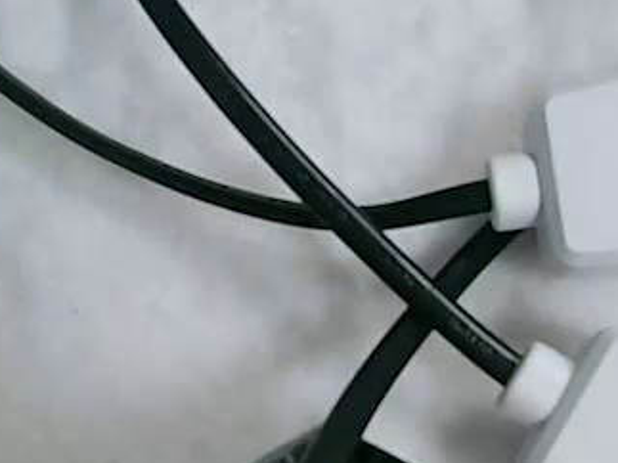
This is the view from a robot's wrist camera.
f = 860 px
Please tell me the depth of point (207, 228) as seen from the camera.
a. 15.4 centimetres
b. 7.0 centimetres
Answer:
a. 15.4 centimetres
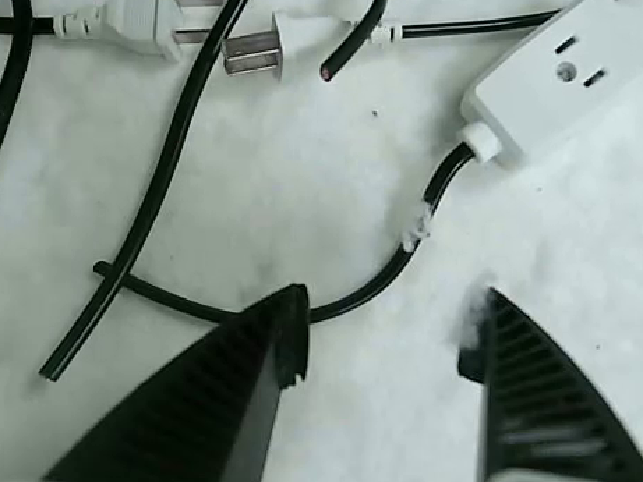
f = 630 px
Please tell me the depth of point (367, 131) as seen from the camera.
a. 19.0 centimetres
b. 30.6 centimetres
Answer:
a. 19.0 centimetres
